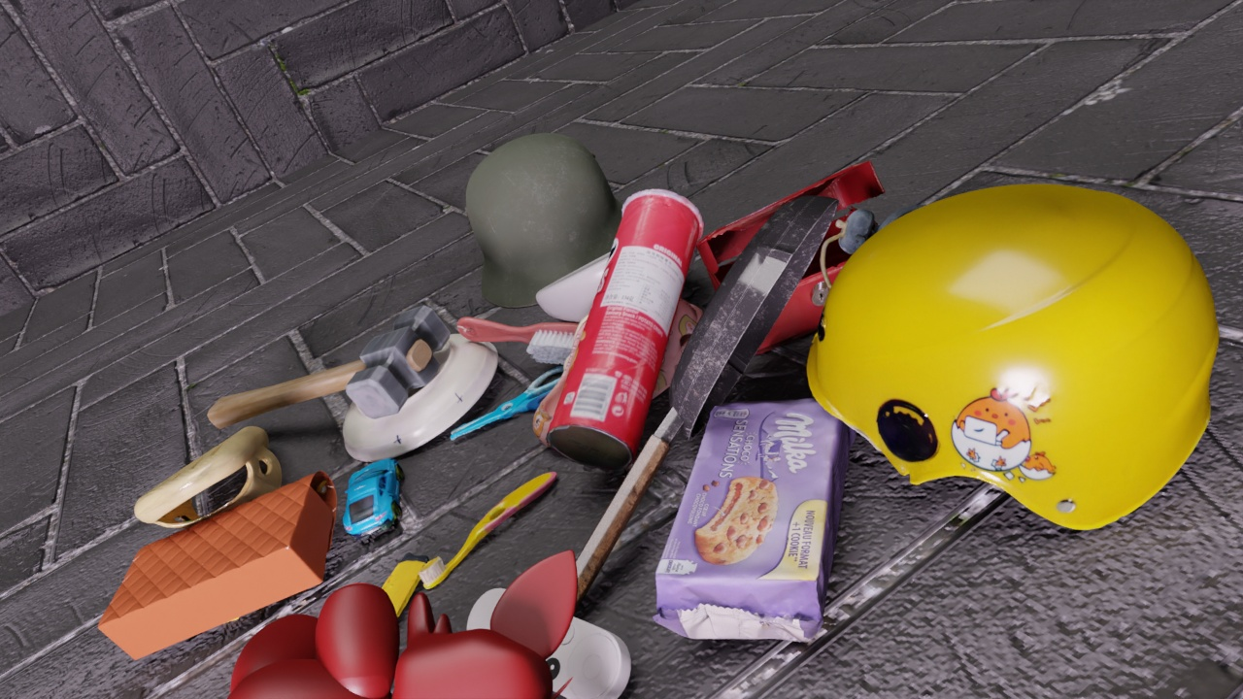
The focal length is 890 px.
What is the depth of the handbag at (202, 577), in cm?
73.8
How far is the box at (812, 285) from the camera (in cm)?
80.1
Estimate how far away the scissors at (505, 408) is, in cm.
83.3
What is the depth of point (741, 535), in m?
0.530
